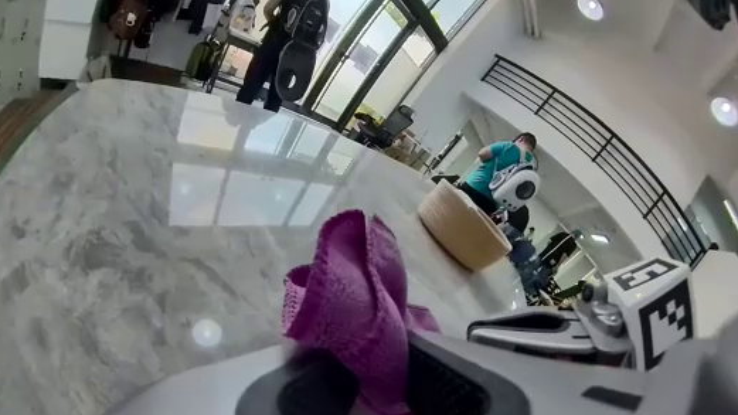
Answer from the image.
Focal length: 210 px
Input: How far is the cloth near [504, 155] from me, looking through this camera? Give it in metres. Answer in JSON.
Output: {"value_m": 1.713}
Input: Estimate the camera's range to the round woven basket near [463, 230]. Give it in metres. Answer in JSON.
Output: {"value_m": 0.383}
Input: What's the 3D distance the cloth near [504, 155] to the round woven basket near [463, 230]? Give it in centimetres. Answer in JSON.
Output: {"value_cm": 179.0}
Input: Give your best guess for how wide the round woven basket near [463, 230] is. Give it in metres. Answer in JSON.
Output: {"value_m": 0.099}
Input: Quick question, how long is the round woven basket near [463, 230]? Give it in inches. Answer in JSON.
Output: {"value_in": 7.7}
